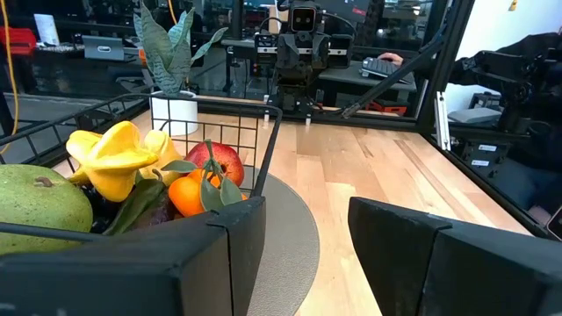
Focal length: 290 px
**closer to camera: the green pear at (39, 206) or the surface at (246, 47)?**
the green pear at (39, 206)

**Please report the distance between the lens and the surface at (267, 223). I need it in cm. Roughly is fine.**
36 centimeters

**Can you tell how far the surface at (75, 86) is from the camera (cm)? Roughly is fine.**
271 centimeters

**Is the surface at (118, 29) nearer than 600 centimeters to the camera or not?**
yes

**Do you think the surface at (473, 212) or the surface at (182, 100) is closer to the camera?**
the surface at (473, 212)

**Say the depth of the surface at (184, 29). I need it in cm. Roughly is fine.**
56 centimeters

